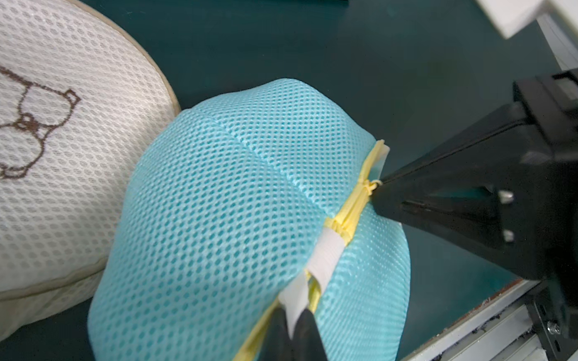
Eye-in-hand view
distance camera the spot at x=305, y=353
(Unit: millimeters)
The photo places the spot at x=305, y=353 at a depth of 74 mm.
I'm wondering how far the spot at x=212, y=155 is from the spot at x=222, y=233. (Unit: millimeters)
The real-world distance between the spot at x=222, y=233 and the spot at x=212, y=155 is approximately 33 mm.
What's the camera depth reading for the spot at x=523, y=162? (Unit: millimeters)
The spot at x=523, y=162 lies at roughly 100 mm from the camera.
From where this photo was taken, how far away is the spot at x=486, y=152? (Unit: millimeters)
In this image, the depth of the spot at x=486, y=152 is roughly 111 mm.
